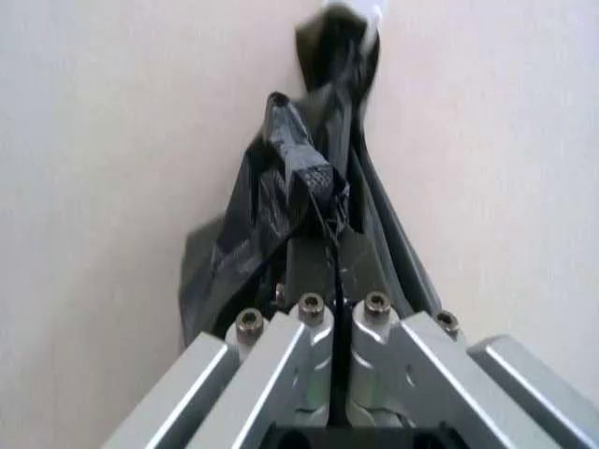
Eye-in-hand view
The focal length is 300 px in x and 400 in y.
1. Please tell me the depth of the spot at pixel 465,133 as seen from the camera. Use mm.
300 millimetres
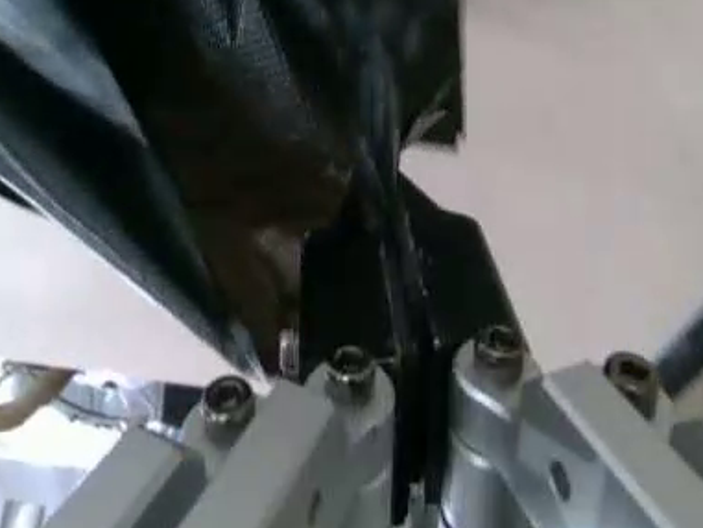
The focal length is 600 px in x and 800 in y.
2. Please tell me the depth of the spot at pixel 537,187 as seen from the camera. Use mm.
498 millimetres
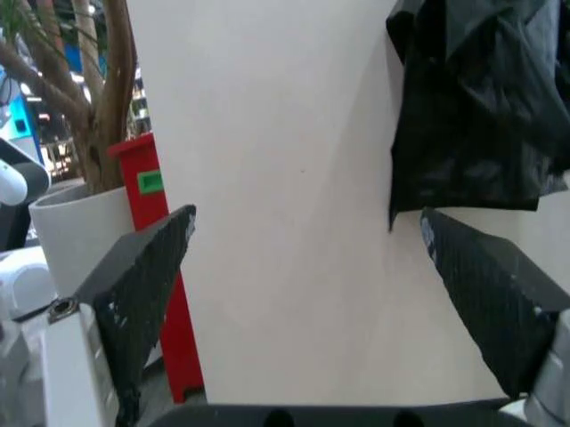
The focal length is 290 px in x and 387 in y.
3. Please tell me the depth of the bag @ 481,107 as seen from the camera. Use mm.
381 millimetres
